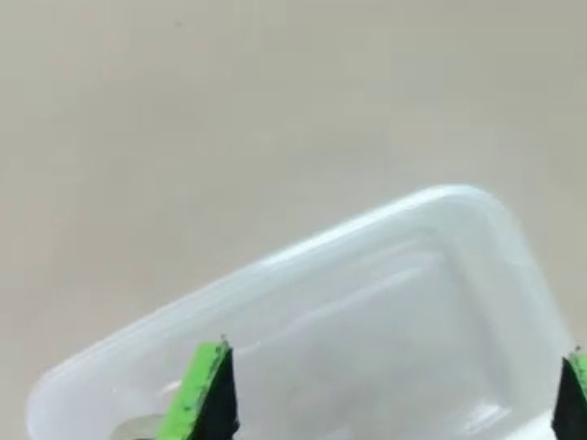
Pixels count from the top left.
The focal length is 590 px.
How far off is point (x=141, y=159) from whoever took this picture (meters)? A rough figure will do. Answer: Roughly 0.37 meters
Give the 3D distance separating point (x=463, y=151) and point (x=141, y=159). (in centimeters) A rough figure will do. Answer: Roughly 21 centimeters
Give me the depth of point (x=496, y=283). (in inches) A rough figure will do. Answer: Roughly 14 inches
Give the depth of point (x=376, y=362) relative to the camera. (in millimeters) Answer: Roughly 363 millimeters
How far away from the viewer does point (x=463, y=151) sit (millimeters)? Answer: Roughly 373 millimeters
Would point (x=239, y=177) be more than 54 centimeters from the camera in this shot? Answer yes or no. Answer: No
